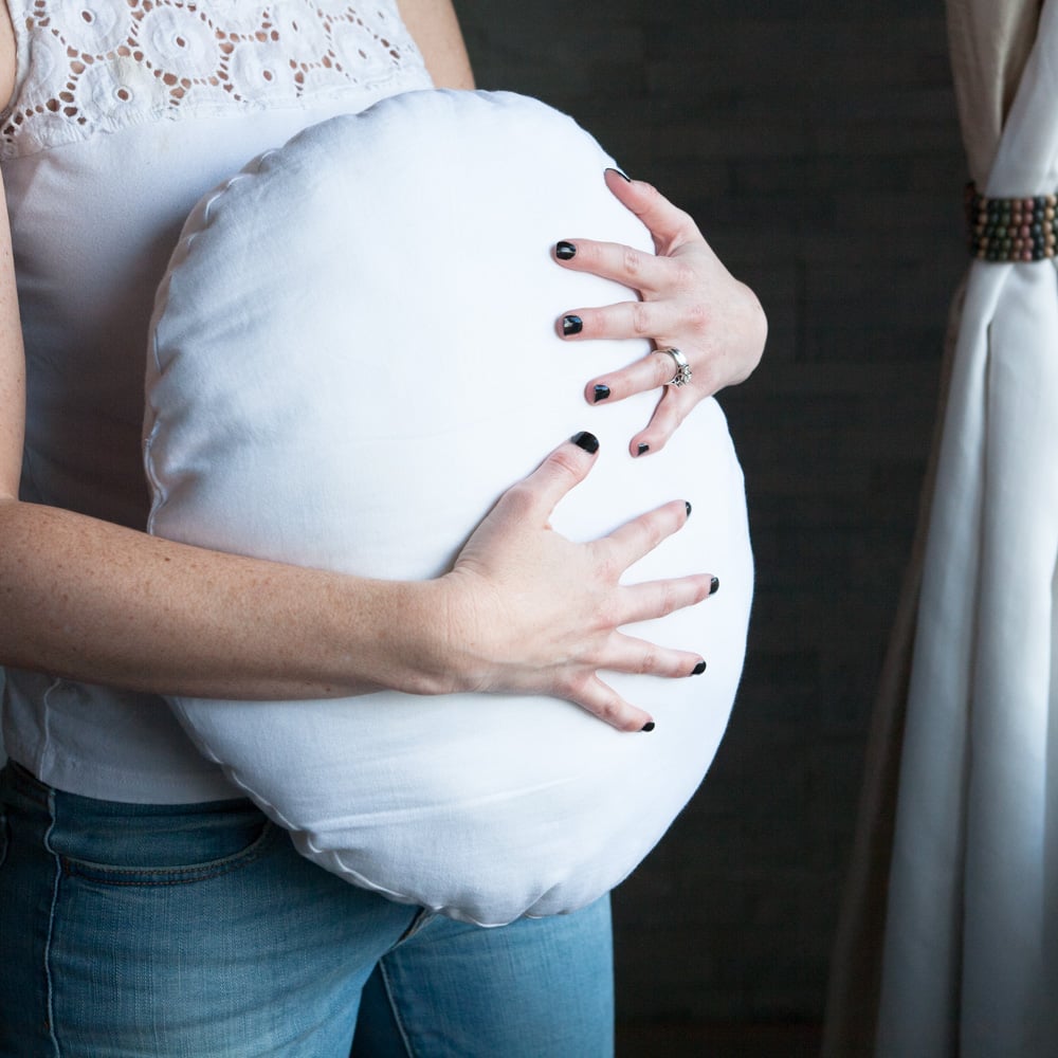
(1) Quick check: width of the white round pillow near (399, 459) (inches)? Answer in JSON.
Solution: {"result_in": 18.9}
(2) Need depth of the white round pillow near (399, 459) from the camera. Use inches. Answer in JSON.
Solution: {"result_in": 43.2}
